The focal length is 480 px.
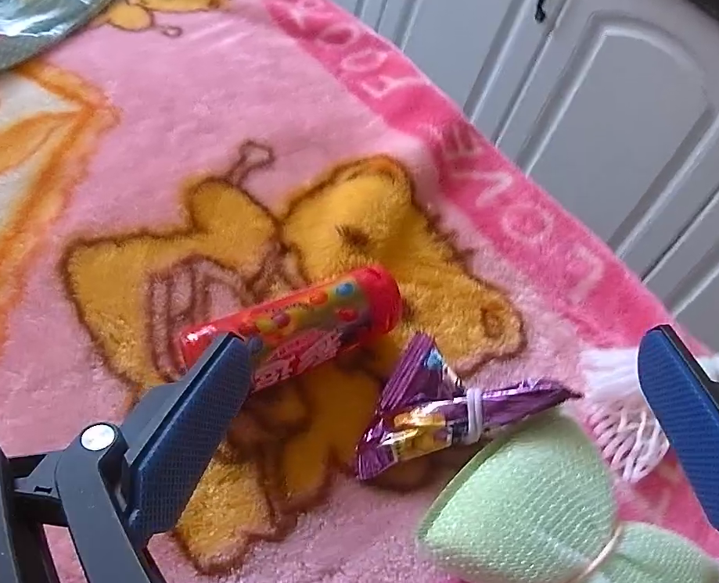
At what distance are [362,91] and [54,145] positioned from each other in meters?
0.228

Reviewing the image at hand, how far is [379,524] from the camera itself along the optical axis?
17.3 cm

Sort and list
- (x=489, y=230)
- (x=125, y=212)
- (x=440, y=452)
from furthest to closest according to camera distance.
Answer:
(x=489, y=230) > (x=125, y=212) > (x=440, y=452)

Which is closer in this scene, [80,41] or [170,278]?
[170,278]

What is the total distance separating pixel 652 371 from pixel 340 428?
0.419ft

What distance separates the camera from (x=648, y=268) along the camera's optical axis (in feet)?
2.478

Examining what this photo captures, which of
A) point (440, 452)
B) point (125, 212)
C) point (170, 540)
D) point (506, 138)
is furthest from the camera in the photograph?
point (506, 138)

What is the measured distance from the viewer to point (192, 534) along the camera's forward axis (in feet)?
0.510

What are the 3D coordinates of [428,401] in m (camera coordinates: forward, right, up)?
(0.188, 0.026, -0.044)

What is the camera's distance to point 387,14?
37.63 inches

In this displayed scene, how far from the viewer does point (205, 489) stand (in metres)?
0.167

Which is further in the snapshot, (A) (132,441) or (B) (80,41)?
(B) (80,41)

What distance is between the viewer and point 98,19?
33.0 centimetres

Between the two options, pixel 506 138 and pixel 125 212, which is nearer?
pixel 125 212

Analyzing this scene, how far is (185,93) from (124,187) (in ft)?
0.319

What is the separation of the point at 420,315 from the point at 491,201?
0.363 feet

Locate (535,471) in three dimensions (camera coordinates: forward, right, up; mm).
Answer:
(164, 63, -70)

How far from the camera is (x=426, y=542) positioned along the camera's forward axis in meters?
0.154

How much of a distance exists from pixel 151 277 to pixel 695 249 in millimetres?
798

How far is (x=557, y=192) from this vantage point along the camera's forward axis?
84.0cm

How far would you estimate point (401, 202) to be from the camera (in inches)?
10.58

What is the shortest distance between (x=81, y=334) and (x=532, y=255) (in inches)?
9.82

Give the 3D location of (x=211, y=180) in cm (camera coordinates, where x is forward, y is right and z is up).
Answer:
(25.6, -8.4, 5.9)
